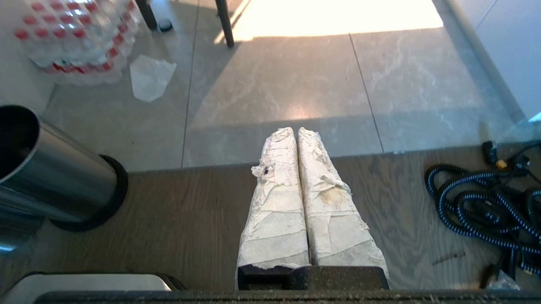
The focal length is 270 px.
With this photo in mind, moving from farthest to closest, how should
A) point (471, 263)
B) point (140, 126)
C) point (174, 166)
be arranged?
point (140, 126) → point (174, 166) → point (471, 263)

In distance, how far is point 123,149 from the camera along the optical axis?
34.27 inches

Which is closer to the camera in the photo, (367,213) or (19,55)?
(367,213)

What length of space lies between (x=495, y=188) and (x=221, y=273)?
0.758m

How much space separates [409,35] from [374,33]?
0.429 ft

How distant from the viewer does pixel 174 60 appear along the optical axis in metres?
1.039

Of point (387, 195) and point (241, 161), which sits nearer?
point (387, 195)

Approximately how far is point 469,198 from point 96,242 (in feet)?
3.328

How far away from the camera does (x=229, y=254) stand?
27.98 inches

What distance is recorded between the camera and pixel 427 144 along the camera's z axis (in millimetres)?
824

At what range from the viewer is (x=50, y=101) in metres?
0.975

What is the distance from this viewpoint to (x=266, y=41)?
41.87 inches

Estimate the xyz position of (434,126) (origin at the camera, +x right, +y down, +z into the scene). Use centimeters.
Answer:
(51.3, -8.3, 85.1)

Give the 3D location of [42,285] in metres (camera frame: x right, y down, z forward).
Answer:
(-0.389, 0.226, 0.462)

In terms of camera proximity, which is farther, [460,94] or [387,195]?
[460,94]

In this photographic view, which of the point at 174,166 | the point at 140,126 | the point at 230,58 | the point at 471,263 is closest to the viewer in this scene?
the point at 471,263

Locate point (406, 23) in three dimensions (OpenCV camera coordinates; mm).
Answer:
(541, -520, 1080)

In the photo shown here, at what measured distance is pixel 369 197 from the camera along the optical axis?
2.483 feet

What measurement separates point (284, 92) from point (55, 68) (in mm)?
793

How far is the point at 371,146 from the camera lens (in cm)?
83.2

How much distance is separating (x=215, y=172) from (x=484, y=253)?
2.458 feet

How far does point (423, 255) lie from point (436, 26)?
0.885m

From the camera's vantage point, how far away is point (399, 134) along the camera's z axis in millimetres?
846
